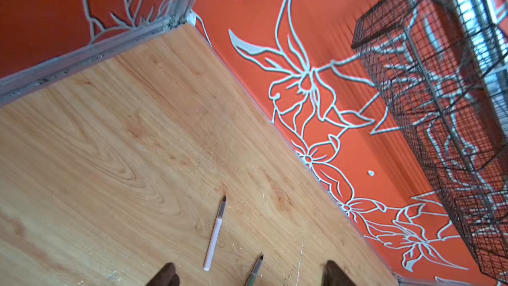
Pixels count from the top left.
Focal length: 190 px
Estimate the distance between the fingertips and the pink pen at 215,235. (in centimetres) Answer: Something like 26.2cm.
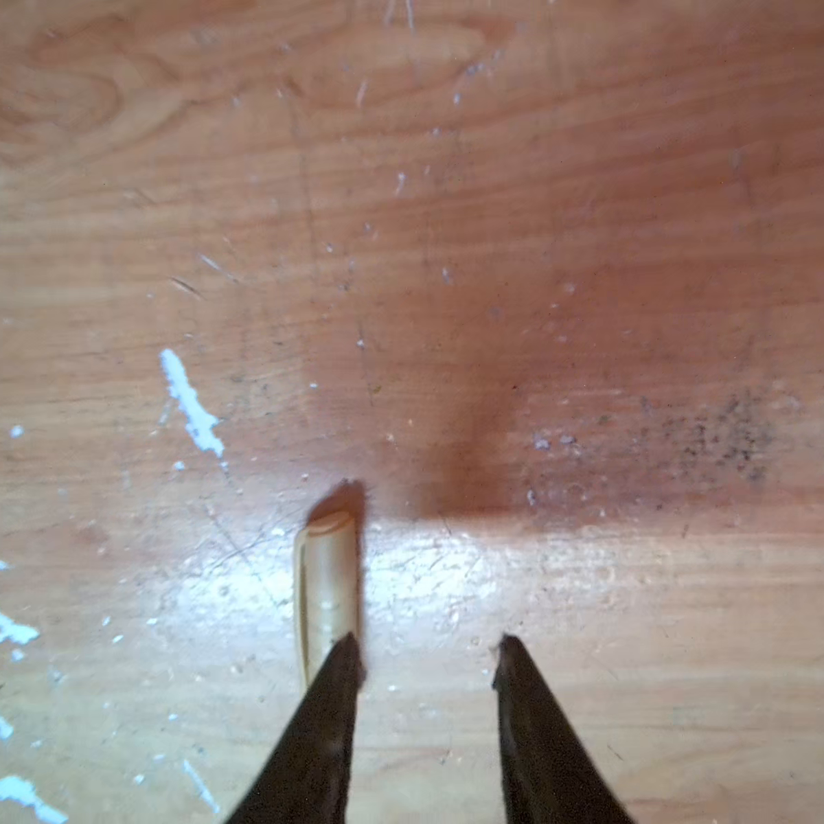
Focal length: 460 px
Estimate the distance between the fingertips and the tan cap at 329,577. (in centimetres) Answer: Something like 3.7cm.
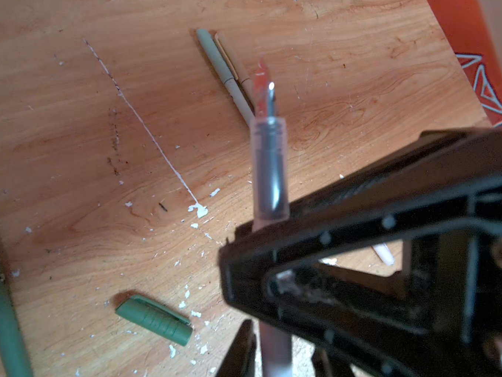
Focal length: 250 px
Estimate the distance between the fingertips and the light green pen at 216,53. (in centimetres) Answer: Something like 25.7cm.
